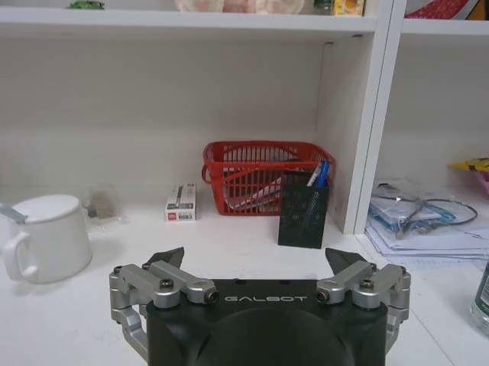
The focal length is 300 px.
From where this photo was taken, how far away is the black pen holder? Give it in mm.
469

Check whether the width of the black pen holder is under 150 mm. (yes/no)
Yes.

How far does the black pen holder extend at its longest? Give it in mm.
130

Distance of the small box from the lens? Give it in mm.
598

